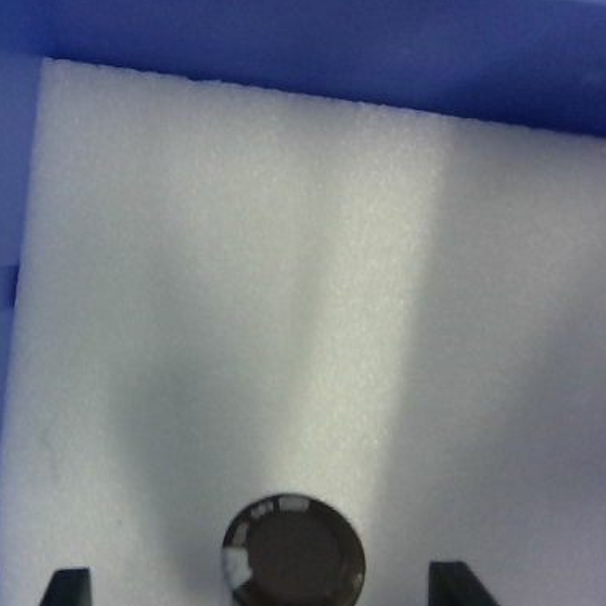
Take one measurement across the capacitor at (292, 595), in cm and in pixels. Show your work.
Real span ≈ 2.8 cm
Endpoints: (221, 593), (357, 598)
Span in pixels = √((357 - 221)² + (598 - 593)²) = 136 px
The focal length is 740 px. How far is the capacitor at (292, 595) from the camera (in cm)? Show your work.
Distance from the camera = focal length · real span / span in pixels = 740 · 2.8 / 136 = 15.2 cm
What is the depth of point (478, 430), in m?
0.206
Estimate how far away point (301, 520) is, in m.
0.164
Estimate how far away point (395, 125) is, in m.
0.197
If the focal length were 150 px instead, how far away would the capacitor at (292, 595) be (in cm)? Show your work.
Distance from the camera = focal length · real span / span in pixels = 150 · 2.8 / 136 = 3.1 cm
